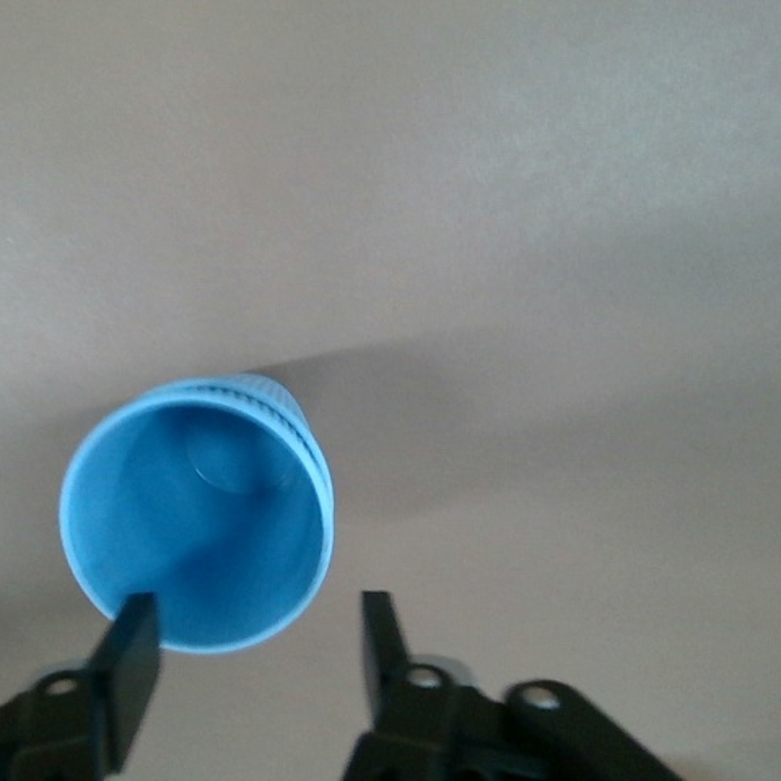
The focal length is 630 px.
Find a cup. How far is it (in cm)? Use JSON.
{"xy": [196, 492], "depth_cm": 28.8}
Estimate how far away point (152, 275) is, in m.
0.301
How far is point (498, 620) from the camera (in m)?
0.326
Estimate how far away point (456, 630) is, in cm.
32.9
